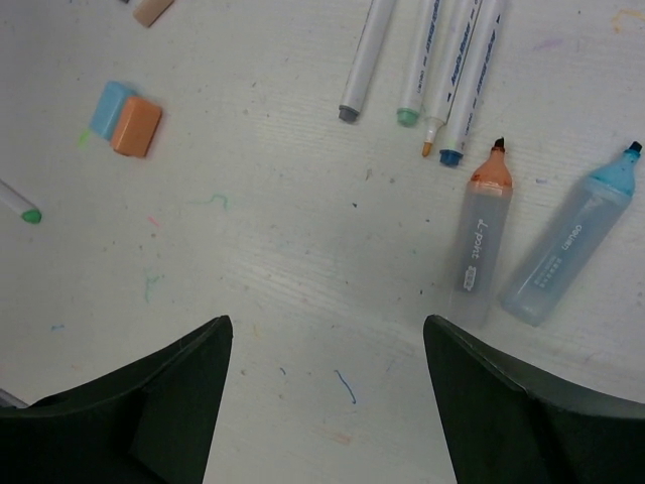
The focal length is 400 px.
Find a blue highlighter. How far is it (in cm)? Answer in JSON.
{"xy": [601, 197], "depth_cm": 19.1}
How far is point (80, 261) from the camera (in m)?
0.32
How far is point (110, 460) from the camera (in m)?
0.07
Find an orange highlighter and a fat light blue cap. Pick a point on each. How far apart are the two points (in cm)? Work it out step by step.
Orange highlighter: at (489, 189), depth ≈ 20.7 cm
Fat light blue cap: at (617, 173), depth ≈ 19.0 cm
Difference in the image plane ≈ 5.6 cm
Depth difference = 20.7 - 19.0 = 1.7 cm
Total distance = sqrt(difference in the image plane^2 + depth difference^2) = sqrt(5.6^2 + 1.7^2) = 5.9 cm
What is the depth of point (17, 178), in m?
0.34
